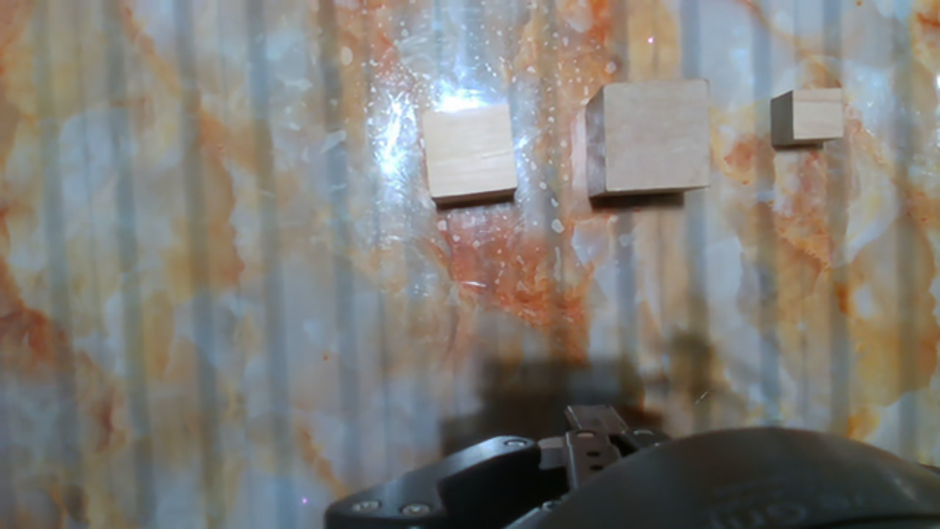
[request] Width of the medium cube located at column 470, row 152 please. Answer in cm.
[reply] 4.9 centimeters
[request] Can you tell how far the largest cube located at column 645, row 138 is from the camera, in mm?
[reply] 362 millimeters
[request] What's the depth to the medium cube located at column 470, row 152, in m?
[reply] 0.374 meters
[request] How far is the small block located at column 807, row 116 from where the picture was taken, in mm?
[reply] 393 millimeters
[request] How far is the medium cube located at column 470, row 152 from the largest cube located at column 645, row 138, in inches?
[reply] 3.8 inches
